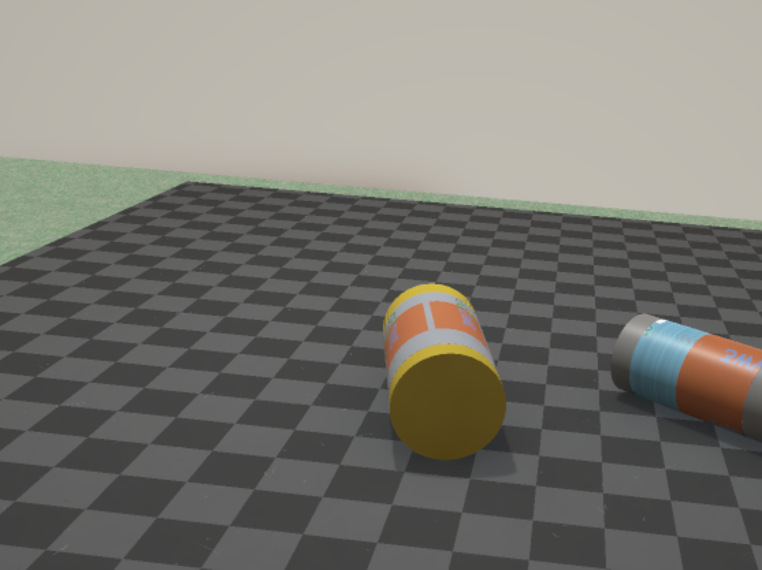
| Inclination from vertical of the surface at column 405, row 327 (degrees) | 49 |
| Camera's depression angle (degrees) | 17 |
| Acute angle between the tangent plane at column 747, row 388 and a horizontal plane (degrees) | 64 |
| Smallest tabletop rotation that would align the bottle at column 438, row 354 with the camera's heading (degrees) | 2 |
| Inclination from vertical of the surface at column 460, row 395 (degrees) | 0 |
